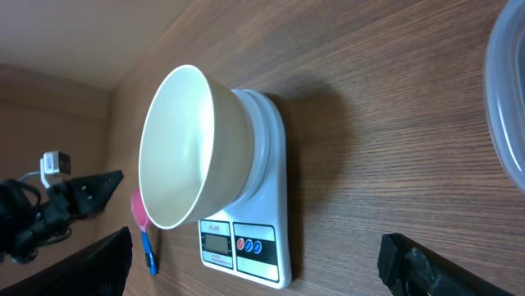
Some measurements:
With the gripper as reference, the white bowl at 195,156 sits to the left.
The gripper-frame vertical offset from the gripper line to the white scale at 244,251 comes out to 15.4 centimeters down.
The separation between the fingertips and the display at 216,242 measures 25.7 centimeters.
